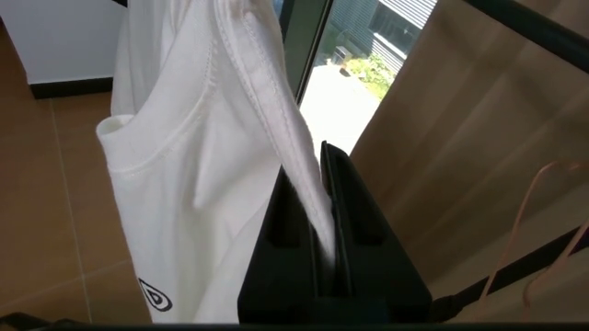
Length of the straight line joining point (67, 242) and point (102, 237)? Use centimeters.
11.9 centimeters
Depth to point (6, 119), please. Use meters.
1.427 meters
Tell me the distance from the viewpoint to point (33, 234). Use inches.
44.0 inches
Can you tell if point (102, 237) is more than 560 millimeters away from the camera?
yes
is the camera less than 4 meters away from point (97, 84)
yes
